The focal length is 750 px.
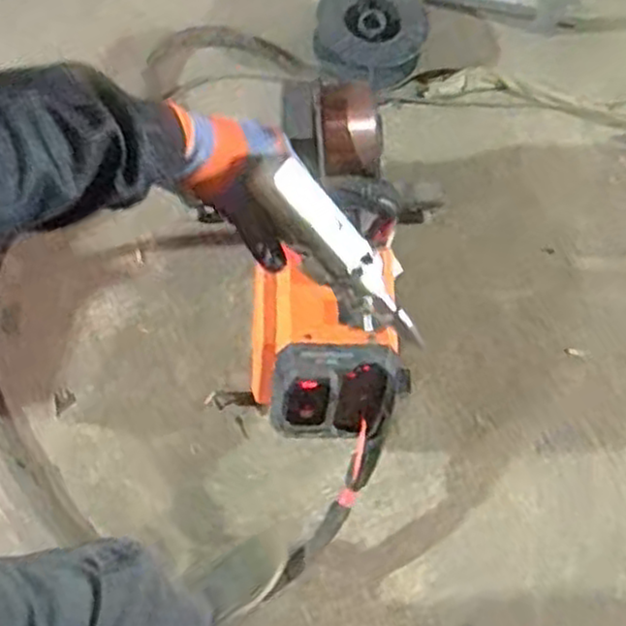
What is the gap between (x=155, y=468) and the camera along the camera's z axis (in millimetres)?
1366

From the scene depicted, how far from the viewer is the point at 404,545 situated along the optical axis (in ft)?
4.45

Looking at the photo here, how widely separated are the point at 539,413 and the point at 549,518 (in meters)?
0.19

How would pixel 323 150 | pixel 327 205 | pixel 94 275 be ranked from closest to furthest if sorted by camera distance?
1. pixel 327 205
2. pixel 323 150
3. pixel 94 275

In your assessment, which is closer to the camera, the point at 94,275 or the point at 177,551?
the point at 177,551

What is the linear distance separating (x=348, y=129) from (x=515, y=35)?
692 millimetres

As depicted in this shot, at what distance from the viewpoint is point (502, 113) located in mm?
1680

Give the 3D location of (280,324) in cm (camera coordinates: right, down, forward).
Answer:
(-5.0, 1.6, 112.5)

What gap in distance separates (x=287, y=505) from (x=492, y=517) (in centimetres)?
36.4

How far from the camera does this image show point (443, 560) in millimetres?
1341

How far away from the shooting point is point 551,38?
1713 mm

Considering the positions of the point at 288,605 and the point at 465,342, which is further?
the point at 465,342

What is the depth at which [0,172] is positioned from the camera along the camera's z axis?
0.41m

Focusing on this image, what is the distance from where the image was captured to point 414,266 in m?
1.48

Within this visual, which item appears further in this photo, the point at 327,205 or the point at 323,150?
the point at 323,150

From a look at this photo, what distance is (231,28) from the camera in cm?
170.4

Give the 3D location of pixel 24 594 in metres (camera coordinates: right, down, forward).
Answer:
(-0.246, 0.239, 0.638)

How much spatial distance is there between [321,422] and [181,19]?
1.06m

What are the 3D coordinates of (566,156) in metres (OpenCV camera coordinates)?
(0.560, -0.348, 1.661)

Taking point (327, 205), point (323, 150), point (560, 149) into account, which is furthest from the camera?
point (560, 149)

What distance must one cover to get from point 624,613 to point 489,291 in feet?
2.02

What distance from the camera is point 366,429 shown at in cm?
127.9

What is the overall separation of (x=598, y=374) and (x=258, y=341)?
697 mm
